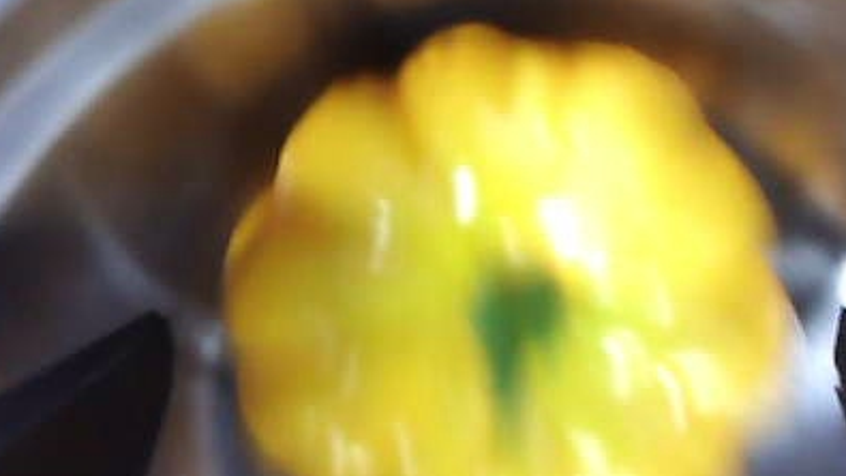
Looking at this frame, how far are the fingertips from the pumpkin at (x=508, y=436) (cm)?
Around 1.2 cm.
